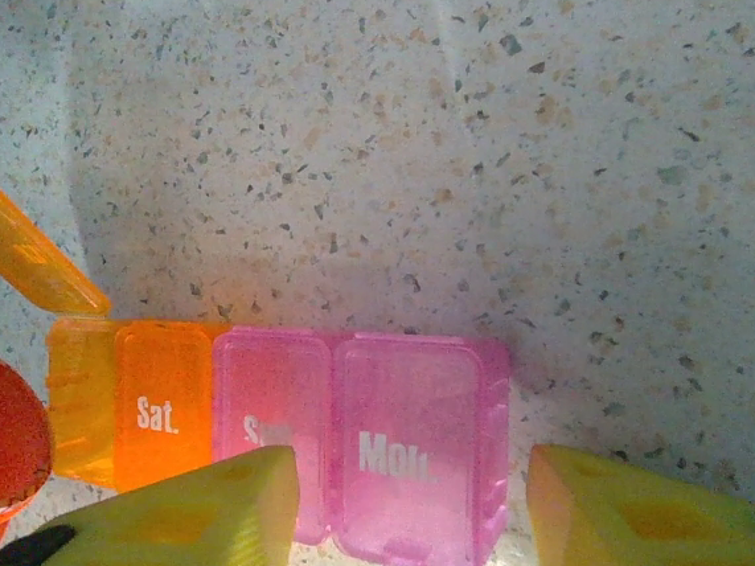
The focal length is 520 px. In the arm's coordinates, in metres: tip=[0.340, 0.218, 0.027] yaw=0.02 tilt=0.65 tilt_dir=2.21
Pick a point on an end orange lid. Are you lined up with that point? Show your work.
End orange lid: pixel (15, 247)
Spot straight below the gripper: (411, 471)
Offset right in the image ~ -0.082 m
Offset up in the image ~ 0.043 m
Image right, in the arm's axes = (cos(yaw), sin(yaw)) = (cos(0.02), sin(0.02)) = (1.000, 0.020)
Image up, in the arm's axes = (-sin(yaw), cos(yaw)) = (-0.020, 1.000)
Move = offset right * image right + offset up * image up = -0.082 * (1.000, 0.020) + 0.043 * (-0.020, 1.000) = (-0.083, 0.041) m
New position = tip + move = (0.340, 0.218) + (-0.083, 0.041) = (0.257, 0.259) m
Length of the move = sqrt((-0.083)**2 + 0.041**2) = 0.093 m
Lined up (within 0.02 m)? 0.093 >= 0.02, so no
